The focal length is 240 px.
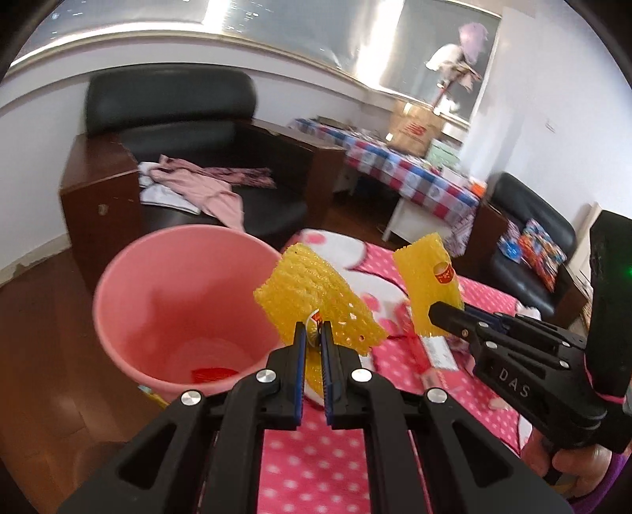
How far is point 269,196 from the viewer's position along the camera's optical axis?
77.3 cm

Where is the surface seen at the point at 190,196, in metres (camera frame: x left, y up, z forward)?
(0.346, 0.202, 0.599)

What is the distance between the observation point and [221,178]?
0.746 metres

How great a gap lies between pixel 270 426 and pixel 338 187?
1831 millimetres

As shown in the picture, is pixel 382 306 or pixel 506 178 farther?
pixel 506 178

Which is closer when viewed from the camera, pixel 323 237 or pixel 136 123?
pixel 323 237

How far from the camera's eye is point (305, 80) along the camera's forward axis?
1.266 m

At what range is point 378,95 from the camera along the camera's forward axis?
1745mm

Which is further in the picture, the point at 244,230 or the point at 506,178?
the point at 506,178

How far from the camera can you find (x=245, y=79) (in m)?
0.875

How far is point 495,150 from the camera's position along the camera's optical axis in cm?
124.5

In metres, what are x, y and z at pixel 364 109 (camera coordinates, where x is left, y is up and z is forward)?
(-0.482, 1.532, 1.951)

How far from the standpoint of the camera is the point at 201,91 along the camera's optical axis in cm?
74.2

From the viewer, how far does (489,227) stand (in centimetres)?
99.2

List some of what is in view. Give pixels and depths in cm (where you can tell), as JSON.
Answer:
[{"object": "red scrap", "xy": [213, 373]}, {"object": "pink bucket", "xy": [157, 301], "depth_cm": 29.2}]

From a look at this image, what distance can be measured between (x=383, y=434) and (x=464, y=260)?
53.09 inches

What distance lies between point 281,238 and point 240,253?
467 mm

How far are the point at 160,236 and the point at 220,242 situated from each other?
0.277ft
